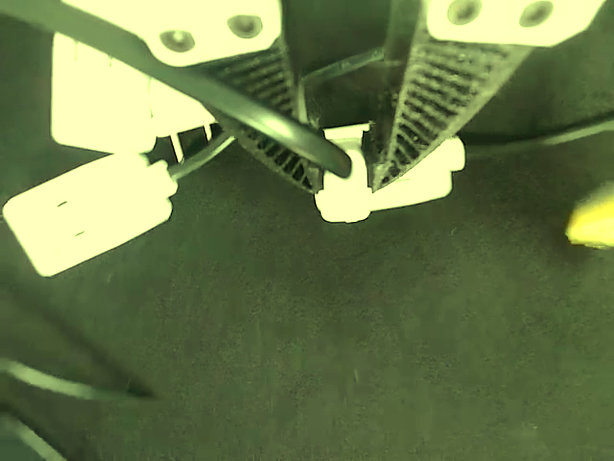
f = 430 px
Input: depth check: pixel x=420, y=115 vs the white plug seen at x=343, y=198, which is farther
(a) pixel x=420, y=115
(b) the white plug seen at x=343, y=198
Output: b
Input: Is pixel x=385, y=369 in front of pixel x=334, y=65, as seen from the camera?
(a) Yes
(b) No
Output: b
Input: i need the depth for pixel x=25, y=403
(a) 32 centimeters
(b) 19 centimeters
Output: b
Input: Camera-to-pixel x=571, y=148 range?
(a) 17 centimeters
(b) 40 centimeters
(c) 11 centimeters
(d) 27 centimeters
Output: a
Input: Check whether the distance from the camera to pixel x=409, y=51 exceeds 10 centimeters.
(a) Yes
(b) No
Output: b
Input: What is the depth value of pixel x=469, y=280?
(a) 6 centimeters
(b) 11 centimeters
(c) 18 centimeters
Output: c
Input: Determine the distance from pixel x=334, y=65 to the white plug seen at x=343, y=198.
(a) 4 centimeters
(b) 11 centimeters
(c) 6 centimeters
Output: c
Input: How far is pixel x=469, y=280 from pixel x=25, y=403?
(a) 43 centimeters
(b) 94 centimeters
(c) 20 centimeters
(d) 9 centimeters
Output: c
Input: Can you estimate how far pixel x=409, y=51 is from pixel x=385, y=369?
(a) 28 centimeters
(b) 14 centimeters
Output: b
